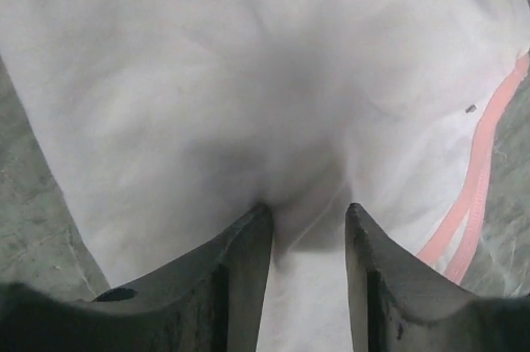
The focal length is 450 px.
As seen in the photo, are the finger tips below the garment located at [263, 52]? Yes.
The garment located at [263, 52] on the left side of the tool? yes
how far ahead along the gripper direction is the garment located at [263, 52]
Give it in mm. Close to 24 mm.
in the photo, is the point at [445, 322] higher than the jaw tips No.
